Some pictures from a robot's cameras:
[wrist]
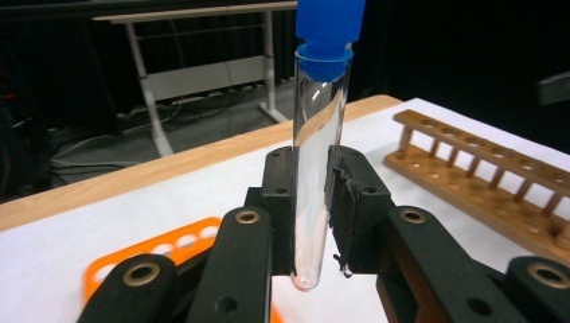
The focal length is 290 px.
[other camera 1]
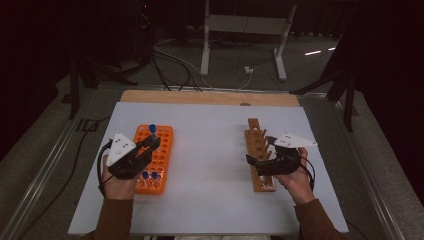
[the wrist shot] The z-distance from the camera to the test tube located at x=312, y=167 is 8 cm.
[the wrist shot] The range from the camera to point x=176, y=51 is 184 cm.
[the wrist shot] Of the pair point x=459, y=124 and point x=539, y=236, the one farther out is point x=459, y=124.
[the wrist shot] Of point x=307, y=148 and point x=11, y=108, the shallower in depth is point x=307, y=148.
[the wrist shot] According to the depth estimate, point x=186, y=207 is 38 cm from the camera.
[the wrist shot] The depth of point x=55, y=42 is 134 cm.
